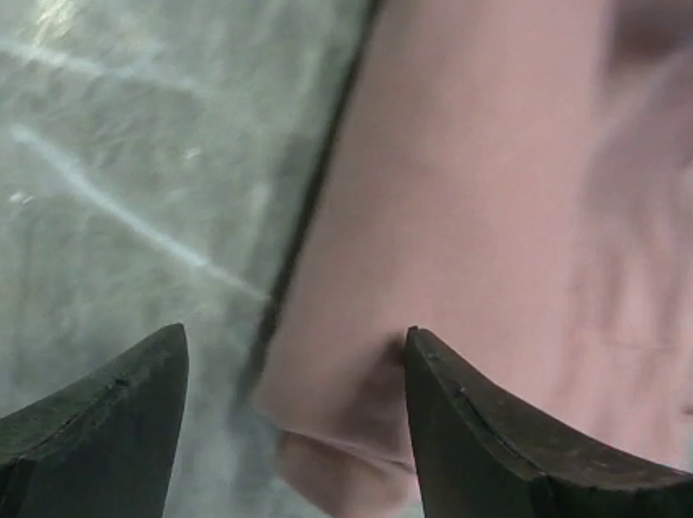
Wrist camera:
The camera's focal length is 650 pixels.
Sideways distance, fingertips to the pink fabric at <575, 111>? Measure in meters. Right: 0.079 meters
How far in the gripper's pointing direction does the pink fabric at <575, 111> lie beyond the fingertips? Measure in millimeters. 70 millimeters
